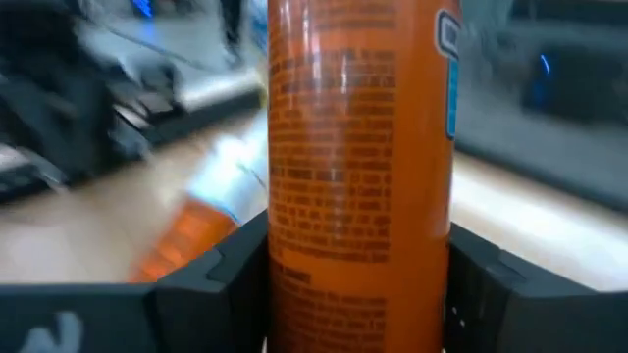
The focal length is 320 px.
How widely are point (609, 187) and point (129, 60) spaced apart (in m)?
0.554

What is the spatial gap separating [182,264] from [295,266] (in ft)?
0.526

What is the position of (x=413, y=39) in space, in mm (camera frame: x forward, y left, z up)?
(63, -20, 28)

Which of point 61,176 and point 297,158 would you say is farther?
point 61,176

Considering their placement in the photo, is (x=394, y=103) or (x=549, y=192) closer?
(x=394, y=103)

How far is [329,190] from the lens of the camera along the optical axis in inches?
2.57

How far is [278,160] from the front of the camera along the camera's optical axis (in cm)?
7.3

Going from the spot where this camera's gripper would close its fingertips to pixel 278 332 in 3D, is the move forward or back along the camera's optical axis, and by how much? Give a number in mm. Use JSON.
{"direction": "back", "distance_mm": 33}

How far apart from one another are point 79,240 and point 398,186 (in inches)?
14.72

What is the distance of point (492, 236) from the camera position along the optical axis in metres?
0.328

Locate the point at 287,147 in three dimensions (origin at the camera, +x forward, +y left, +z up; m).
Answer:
(0.070, 0.006, 0.007)

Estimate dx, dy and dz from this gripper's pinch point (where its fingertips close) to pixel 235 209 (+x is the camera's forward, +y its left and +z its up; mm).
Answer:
(131, 70, -5)

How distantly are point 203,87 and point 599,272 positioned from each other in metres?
0.659

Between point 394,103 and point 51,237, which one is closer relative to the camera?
point 394,103

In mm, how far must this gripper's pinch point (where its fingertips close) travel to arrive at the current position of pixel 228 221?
142

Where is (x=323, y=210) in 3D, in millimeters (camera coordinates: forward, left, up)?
(66, -2, -7)

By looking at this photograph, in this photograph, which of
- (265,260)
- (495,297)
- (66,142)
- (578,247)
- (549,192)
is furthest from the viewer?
(549,192)

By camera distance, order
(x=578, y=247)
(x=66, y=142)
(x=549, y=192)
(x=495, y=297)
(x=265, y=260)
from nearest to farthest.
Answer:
(x=495, y=297) < (x=265, y=260) < (x=66, y=142) < (x=578, y=247) < (x=549, y=192)

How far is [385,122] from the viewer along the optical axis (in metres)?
0.064

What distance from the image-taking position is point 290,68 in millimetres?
68

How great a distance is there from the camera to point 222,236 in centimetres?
22.5

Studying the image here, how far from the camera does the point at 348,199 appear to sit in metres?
0.064

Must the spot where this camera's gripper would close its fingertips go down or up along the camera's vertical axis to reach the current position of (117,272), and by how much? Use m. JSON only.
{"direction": "down", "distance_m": 0.069}

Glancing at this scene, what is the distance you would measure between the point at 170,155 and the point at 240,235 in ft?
1.400

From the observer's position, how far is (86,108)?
0.243 metres

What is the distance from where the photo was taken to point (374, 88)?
0.063 metres
